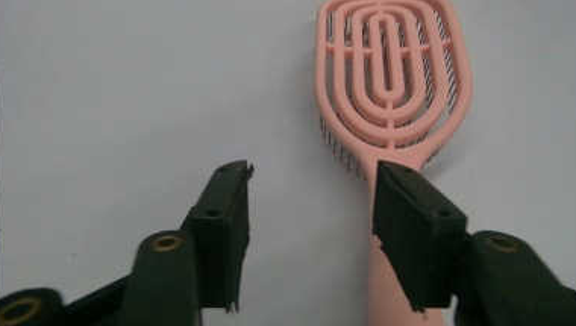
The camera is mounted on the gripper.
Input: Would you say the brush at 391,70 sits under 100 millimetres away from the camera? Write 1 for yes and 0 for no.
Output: 0
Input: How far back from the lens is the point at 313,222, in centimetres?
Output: 16.3 centimetres
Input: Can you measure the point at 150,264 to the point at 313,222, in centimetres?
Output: 10.9 centimetres
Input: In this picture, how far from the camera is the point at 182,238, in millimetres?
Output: 71 millimetres
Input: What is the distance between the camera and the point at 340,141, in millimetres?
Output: 157 millimetres
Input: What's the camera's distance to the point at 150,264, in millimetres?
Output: 62 millimetres
